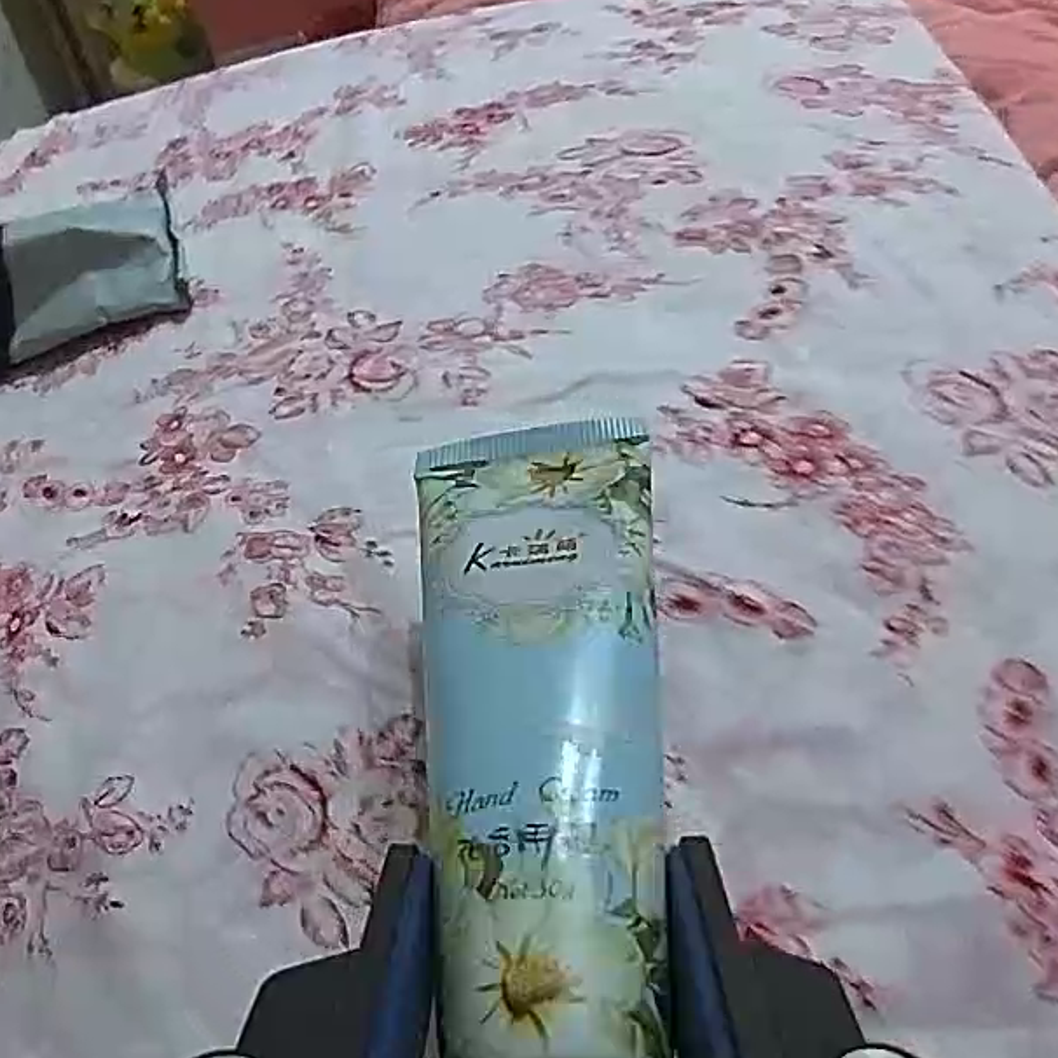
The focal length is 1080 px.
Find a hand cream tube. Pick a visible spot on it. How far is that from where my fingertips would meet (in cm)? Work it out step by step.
Where the fingertips would meet: pixel (566, 906), depth ≈ 12.9 cm
Hand cream tube: pixel (540, 667), depth ≈ 12.4 cm
Forward = object depth - fingertip depth = 12.4 - 12.9 = -0.5 cm
Right of the fingertips ≈ -0.3 cm
Down from the fingertips ≈ -3.0 cm
Distance = sqrt(forward^2 + right^2 + down^2) = sqrt((-0.5)^2 + (-0.3)^2 + (-3.0)^2) = 3.1 cm
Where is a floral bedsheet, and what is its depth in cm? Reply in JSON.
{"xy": [1006, 739], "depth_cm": 14.6}
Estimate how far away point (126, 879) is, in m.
0.158
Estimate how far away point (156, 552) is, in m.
0.204
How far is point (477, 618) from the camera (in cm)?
13.1
